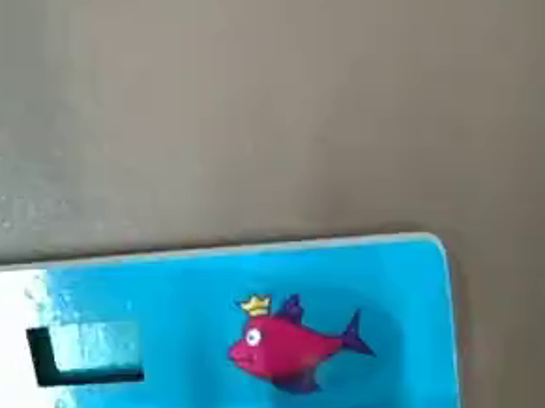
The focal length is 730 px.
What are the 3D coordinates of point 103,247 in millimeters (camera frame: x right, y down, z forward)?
(-36, 10, 161)

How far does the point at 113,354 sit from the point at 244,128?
58 millimetres

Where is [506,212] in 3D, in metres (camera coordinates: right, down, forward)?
(0.048, 0.002, 0.144)

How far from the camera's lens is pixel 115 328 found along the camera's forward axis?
16.2 cm

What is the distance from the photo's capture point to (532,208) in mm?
143

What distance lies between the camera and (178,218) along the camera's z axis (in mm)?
157

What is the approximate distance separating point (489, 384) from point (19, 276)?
0.104 metres

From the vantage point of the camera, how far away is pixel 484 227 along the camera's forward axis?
5.72 inches

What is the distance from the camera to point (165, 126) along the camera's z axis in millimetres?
153

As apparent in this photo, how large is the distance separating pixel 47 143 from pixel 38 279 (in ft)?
0.096

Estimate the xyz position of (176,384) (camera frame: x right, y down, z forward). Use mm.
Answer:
(-21, 40, 161)

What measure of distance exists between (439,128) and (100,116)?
0.070 m

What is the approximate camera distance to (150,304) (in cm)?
15.8

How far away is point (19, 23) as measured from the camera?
0.155m

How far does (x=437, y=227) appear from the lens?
0.147 m

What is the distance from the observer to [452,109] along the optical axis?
14.2cm

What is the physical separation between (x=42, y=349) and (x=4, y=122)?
0.050m

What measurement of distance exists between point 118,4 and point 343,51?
46 millimetres
